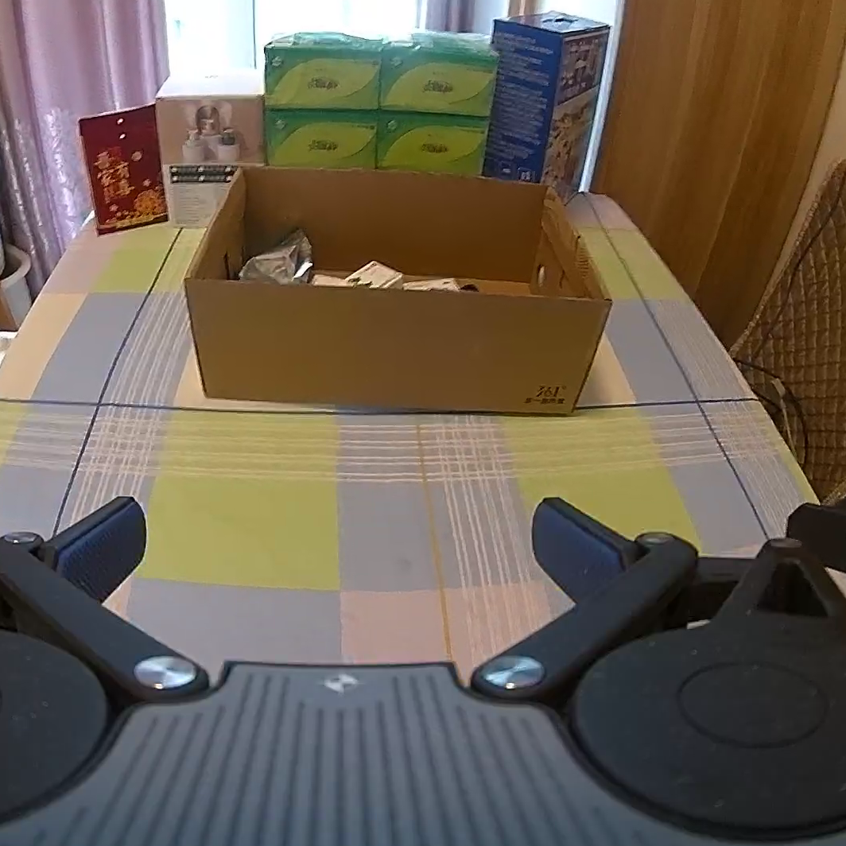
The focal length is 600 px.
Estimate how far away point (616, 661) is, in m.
0.06
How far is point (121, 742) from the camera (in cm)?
4.7
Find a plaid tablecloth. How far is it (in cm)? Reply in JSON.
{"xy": [241, 514], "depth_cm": 42.1}
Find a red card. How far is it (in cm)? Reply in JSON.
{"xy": [123, 175], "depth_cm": 66.3}
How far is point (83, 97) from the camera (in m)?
1.39
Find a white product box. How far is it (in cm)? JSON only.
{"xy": [209, 147], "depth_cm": 65.3}
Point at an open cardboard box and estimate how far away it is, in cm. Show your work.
Position in the image: (400, 350)
Opposite edges: (184, 279), (610, 306)
Span in pixels = sqrt((610 - 184)^2 + (306 - 279)^2) = 427 px
True span ≈ 32.0 cm
Depth = focal length * true span / span in pixels = 600 * 32.0 / 427 = 45.0 cm
